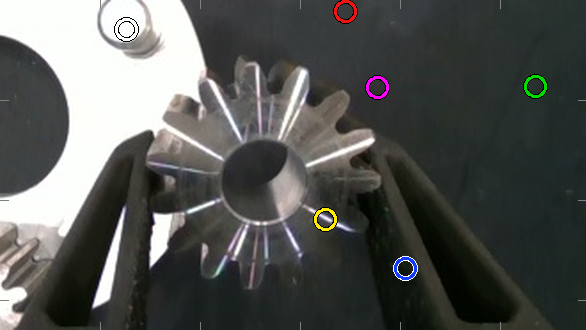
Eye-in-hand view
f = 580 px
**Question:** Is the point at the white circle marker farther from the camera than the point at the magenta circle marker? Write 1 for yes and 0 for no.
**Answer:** 0

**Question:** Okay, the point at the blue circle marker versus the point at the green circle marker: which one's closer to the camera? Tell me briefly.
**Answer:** The point at the blue circle marker, by the look of it.

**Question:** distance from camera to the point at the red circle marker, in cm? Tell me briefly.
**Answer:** 18.1 cm.

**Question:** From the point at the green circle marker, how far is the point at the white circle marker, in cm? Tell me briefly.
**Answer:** approx 12.5 cm

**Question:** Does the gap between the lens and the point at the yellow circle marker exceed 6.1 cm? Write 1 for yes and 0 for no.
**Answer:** 1

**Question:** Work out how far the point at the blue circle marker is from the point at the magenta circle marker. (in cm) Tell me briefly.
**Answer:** Approximately 10.0 cm.

